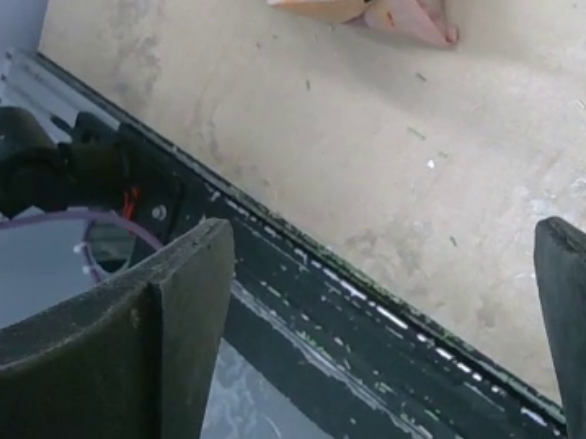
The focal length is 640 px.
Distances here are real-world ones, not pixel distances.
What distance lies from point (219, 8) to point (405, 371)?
1.160ft

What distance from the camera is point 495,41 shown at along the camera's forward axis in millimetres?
392

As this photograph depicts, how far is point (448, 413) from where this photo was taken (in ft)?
1.404

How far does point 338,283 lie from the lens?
491 millimetres

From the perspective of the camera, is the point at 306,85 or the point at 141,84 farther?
the point at 141,84

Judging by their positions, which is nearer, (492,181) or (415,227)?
(492,181)

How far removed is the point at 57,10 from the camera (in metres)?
0.782

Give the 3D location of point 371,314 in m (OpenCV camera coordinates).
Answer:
(0.058, 0.068, 0.470)

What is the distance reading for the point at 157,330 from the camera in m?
0.106

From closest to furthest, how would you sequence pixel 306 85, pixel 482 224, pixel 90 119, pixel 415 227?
pixel 482 224, pixel 415 227, pixel 306 85, pixel 90 119

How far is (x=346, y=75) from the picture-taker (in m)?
0.480

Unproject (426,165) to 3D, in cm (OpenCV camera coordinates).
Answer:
(9.2, -3.7, 43.4)

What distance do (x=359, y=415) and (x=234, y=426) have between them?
0.142 m

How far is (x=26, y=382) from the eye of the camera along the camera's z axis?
0.234 feet

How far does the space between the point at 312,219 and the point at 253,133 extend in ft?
0.322

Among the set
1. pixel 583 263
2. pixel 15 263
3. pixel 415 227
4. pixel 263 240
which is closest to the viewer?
pixel 583 263

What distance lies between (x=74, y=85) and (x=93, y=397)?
72.2 cm

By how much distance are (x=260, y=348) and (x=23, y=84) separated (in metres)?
0.496

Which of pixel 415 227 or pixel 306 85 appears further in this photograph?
pixel 306 85

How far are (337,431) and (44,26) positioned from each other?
602 mm

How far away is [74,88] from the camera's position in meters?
0.752

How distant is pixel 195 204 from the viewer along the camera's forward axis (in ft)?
1.991

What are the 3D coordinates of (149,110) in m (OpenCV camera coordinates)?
(-0.142, -0.110, 0.661)
